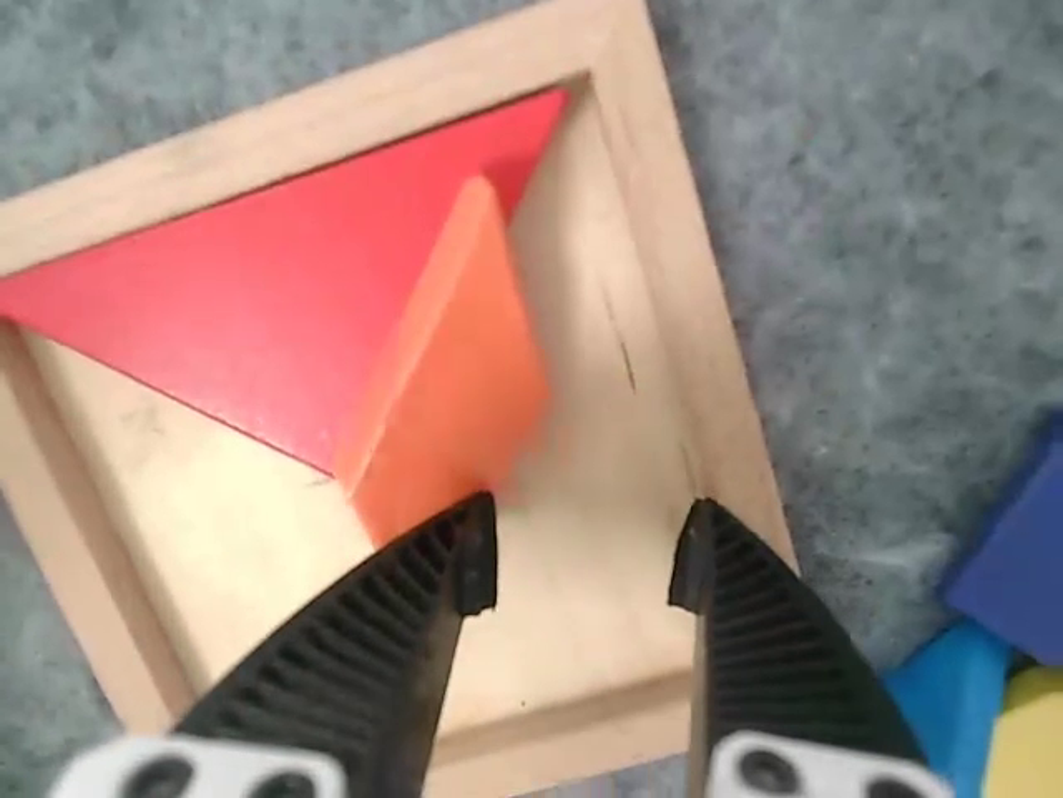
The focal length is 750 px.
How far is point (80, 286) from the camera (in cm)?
12.1
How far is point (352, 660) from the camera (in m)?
0.09
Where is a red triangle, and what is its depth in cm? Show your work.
Position in the image: (253, 306)
Edges: (276, 186), (352, 409)
Apparent size = √((352 − 276)² + (409 − 186)²) = 236 px
Actual size ≈ 3.7 cm
Depth = focal length × actual size / apparent size = 750 × 3.7 / 236 = 11.8 cm
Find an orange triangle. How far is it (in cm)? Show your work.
Position in the image: (449, 414)
Edges: (389, 341), (542, 415)
Apparent size = √((542 − 389)² + (415 − 341)²) = 170 px
Actual size ≈ 2.8 cm
Depth = focal length × actual size / apparent size = 750 × 2.8 / 170 = 12.4 cm
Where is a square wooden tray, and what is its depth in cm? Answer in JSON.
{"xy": [178, 536], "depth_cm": 13.6}
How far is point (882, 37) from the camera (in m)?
0.11
